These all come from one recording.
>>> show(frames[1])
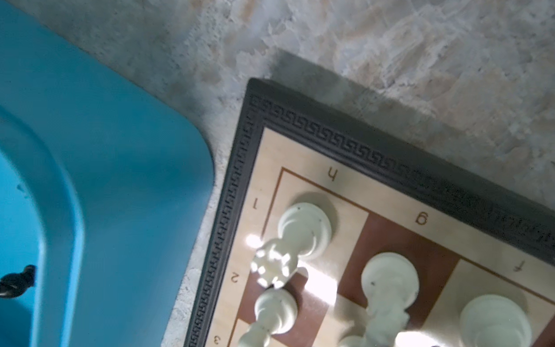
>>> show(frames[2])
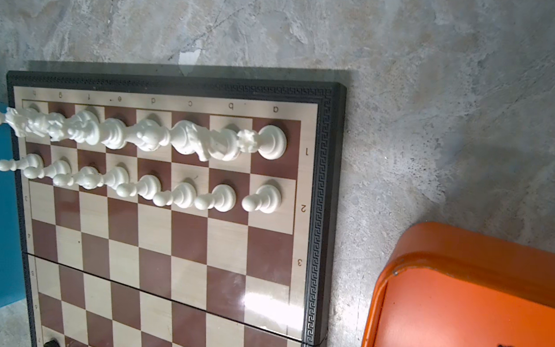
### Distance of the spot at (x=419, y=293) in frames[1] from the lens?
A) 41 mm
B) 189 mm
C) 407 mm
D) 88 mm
D) 88 mm

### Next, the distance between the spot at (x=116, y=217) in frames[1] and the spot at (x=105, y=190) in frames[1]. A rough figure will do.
8 mm

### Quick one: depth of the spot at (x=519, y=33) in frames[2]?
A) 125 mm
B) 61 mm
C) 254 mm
A) 125 mm

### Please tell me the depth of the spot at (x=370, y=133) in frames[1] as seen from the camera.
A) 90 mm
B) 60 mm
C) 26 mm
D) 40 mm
A) 90 mm

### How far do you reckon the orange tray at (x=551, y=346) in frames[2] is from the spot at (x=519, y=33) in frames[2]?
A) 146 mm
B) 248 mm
A) 146 mm

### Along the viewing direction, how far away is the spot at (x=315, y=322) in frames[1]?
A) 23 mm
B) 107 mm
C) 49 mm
B) 107 mm

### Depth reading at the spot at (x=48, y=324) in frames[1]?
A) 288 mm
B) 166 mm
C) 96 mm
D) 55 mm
C) 96 mm

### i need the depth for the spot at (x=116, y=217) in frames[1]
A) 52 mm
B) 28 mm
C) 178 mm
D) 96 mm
D) 96 mm

